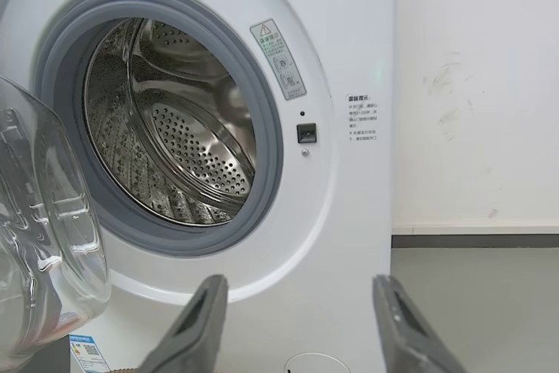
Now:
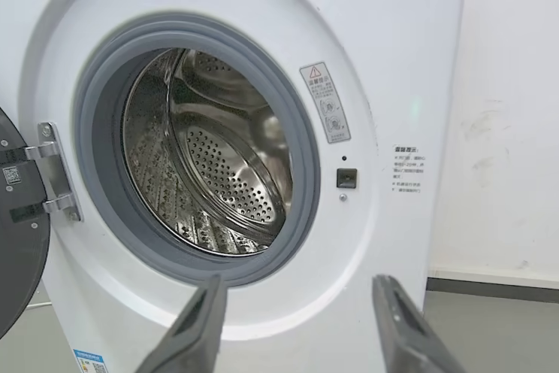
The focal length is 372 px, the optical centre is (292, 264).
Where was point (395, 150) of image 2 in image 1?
[349, 100]
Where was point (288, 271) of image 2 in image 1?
[260, 233]
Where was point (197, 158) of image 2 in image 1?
[165, 136]
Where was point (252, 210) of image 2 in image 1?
[226, 183]
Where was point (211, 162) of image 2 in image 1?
[180, 139]
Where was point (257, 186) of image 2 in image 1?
[228, 159]
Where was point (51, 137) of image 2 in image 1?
[14, 121]
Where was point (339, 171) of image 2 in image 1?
[299, 127]
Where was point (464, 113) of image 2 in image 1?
[425, 69]
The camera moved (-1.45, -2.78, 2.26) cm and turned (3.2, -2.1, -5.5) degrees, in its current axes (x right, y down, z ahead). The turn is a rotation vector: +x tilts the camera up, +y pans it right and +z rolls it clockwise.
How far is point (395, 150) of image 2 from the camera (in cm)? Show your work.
Same point in image 1: (349, 100)
Lens distortion: small
Without the rotation = (349, 100) rotated by (-3.2, 2.1, 5.5) degrees = (376, 130)
Disparity in y = 130 − 150 = -20 px
Pixels from centre = 130 − 264 = -134 px
Depth = (focal length × move down − pixels from centre × move ahead) ÷ disparity = (372 × (-2.78) − (-134) × 2.26) ÷ (-20) = (-1034.16 − (-302.84)) ÷ (-20) = -731.32 ÷ (-20) = 36.6 cm
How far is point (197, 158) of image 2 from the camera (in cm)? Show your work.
Same point in image 1: (165, 136)
Lens distortion: small
Without the rotation = (165, 136) rotated by (-3.2, 2.1, 5.5) degrees = (194, 150)
Disparity in y = 150 − 158 = -8 px, too small to triangulate
Depth ≈ 86.2 cm
